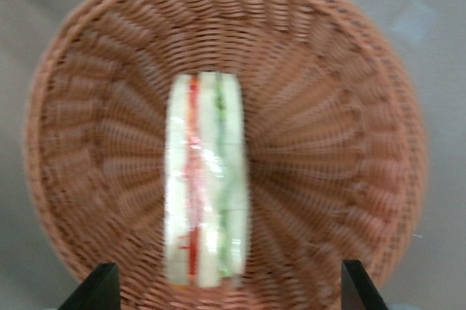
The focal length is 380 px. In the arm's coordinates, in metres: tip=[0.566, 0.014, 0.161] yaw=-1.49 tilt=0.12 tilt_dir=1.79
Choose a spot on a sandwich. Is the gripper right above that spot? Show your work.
Sandwich: at (204, 177)
Where the gripper would land: (249, 189)
Error right in the image: about -0.026 m
Error up in the image: about 0.011 m
Image right, in the arm's axes = (cos(yaw), sin(yaw)) = (cos(-1.49), sin(-1.49)) = (0.081, -0.997)
Image up, in the arm's axes = (-sin(yaw), cos(yaw)) = (0.997, 0.081)
Move = error right * image right + error up * image up = -0.026 * (0.081, -0.997) + 0.011 * (0.997, 0.081) = (0.009, 0.027) m
New position = tip + move = (0.566, 0.014) + (0.009, 0.027) = (0.575, 0.041) m
Length of the move = sqrt(0.009^2 + 0.027^2) = 0.028 m
Lined up (within 0.02 m)? 0.028 >= 0.02, so no
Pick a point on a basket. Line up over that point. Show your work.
Basket: at (330, 183)
Where the gripper would land: (249, 189)
Error right in the image: about 0.056 m
Error up in the image: about -0.016 m
Image right, in the arm's axes = (cos(yaw), sin(yaw)) = (cos(-1.49), sin(-1.49)) = (0.081, -0.997)
Image up, in the arm's axes = (-sin(yaw), cos(yaw)) = (0.997, 0.081)
Move = error right * image right + error up * image up = 0.056 * (0.081, -0.997) + (-0.016) * (0.997, 0.081) = (-0.011, -0.057) m
New position = tip + move = (0.566, 0.014) + (-0.011, -0.057) = (0.555, -0.043) m
Length of the move = sqrt((-0.011)^2 + (-0.057)^2) = 0.058 m
Lined up before moving (within 0.02 m)? 0.058 >= 0.02, so no
